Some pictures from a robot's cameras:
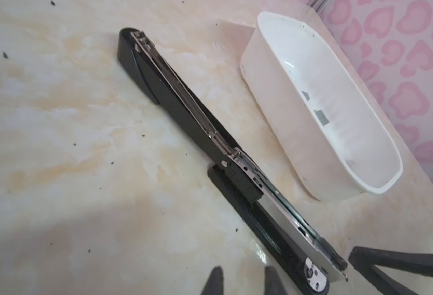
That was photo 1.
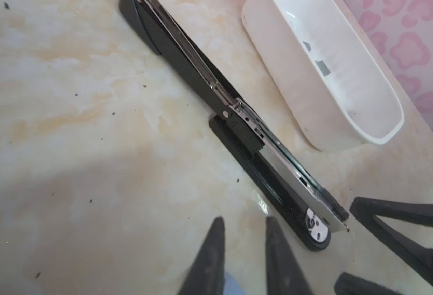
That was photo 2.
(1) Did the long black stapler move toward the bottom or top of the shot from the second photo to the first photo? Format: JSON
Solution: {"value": "bottom"}
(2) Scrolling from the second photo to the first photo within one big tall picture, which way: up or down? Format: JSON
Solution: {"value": "up"}
